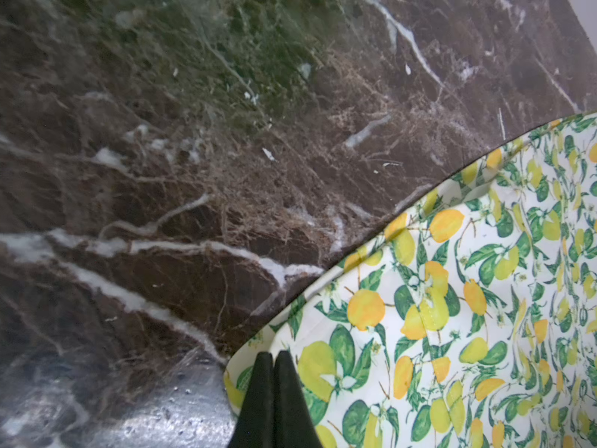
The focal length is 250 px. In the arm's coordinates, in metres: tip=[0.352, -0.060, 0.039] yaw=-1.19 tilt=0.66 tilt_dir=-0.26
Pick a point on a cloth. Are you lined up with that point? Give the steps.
Cloth: pixel (453, 339)
Going straight down, the gripper lands at: (248, 338)
Error right in the image ≈ 0.135 m
Error up in the image ≈ -0.018 m
Image right, in the arm's axes = (cos(yaw), sin(yaw)) = (cos(-1.19), sin(-1.19)) = (0.372, -0.928)
Image up, in the arm's axes = (-sin(yaw), cos(yaw)) = (0.928, 0.372)
Move = error right · image right + error up · image up = 0.135 · (0.372, -0.928) + (-0.018) · (0.928, 0.372) = (0.034, -0.132) m
New position = tip + move = (0.352, -0.060) + (0.034, -0.132) = (0.386, -0.192) m
Length of the move = √(0.034² + (-0.132)²) = 0.136 m
Lined up (within 0.02 m)? 0.136 ≥ 0.02, so no
